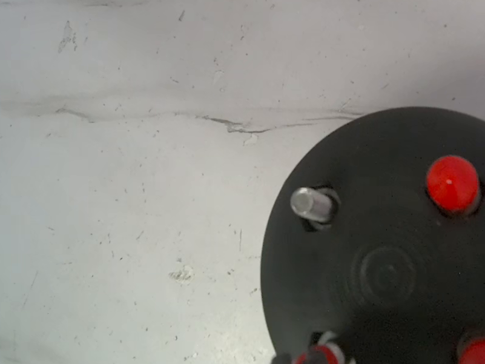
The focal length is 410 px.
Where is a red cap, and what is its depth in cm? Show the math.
Pixel: (453, 178)
Edge pixels: (426, 185), (479, 185)
Size in the image = 479 - 426 = 53 px
Actual size: about 1.2 cm
Distance = focal length * actual size / size in the image = 410 * 1.2 / 53 = 9.3 cm
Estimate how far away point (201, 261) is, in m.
0.27
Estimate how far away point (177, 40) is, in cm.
31.8
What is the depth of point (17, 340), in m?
0.31
